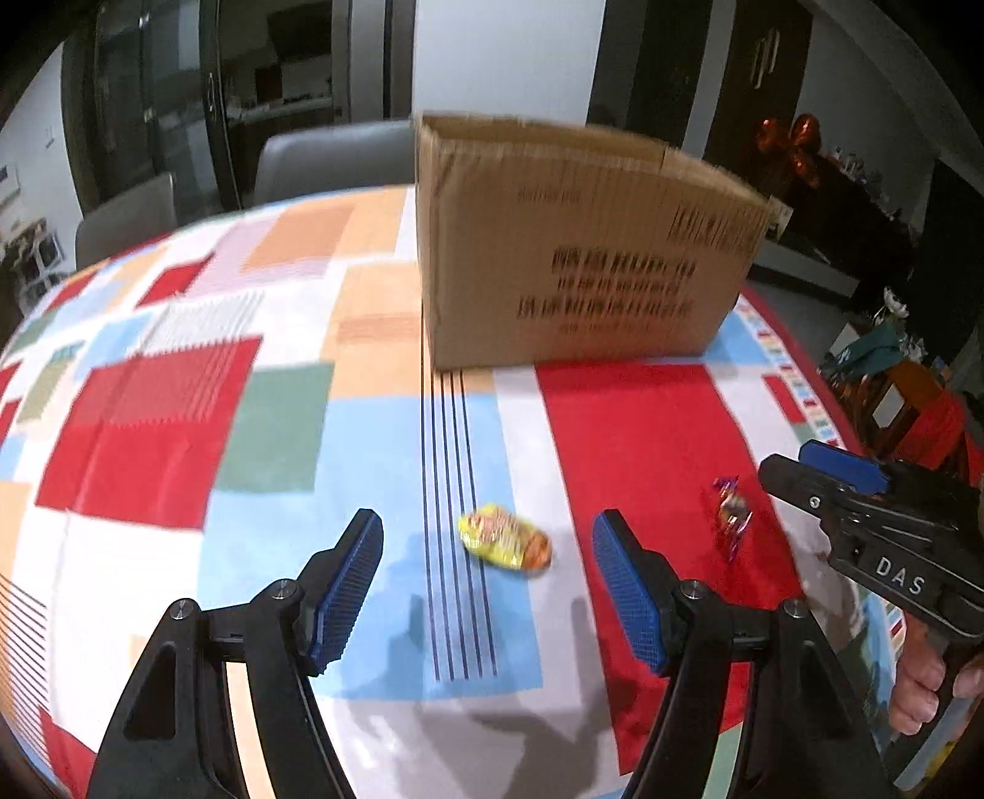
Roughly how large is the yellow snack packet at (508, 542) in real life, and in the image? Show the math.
Physical size ~ 4.8 cm
Edges: (462, 516), (547, 565)
Apparent size = sqrt((547 - 462)**2 + (565 - 516)**2) = 98 px
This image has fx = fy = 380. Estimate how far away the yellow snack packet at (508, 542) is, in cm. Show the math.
Distance from the camera = focal length * physical size / apparent size = 380 * 4.8 / 98 = 18.6 cm
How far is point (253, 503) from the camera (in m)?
0.186
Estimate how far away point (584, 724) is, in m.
0.130
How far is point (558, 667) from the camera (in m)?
0.149
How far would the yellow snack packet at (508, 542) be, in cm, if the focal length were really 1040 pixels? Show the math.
Distance from the camera = focal length * physical size / apparent size = 1040 * 4.8 / 98 = 50.9 cm
